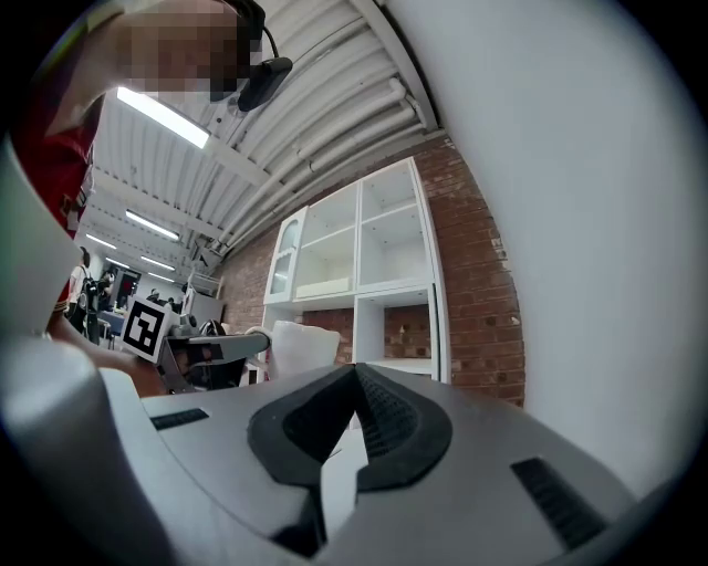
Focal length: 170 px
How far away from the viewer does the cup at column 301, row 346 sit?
20.1 cm
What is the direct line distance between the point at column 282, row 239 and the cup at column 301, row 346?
109.4 cm
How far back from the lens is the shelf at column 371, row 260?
75.2 cm
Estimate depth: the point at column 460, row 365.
59.7 cm
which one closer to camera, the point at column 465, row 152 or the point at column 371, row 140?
The point at column 465, row 152
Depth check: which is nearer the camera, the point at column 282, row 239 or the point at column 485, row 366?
The point at column 485, row 366
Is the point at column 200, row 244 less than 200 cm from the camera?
No
